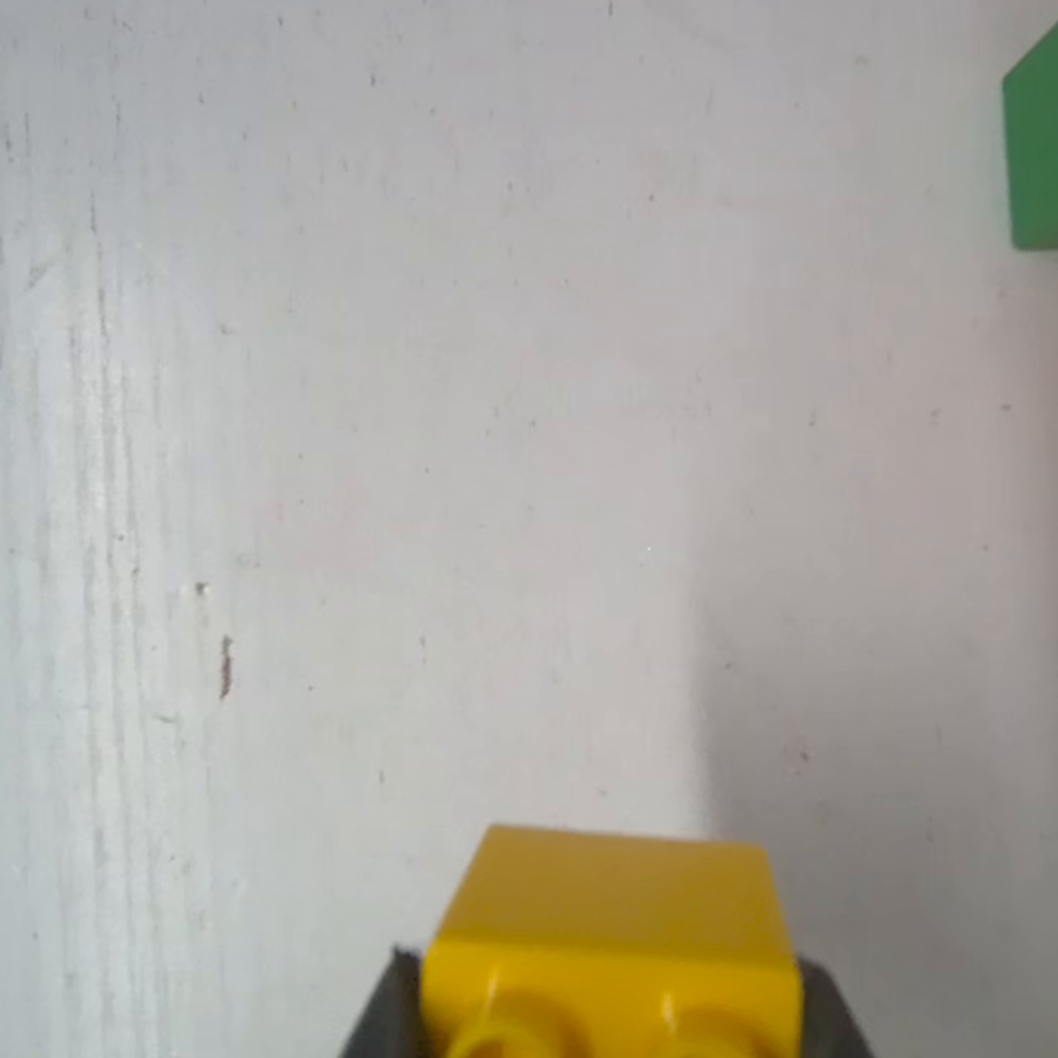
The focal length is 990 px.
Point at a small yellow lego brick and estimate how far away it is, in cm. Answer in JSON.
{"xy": [607, 992], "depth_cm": 8.2}
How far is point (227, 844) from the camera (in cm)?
17.1
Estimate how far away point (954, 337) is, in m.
0.19
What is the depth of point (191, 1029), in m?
0.17
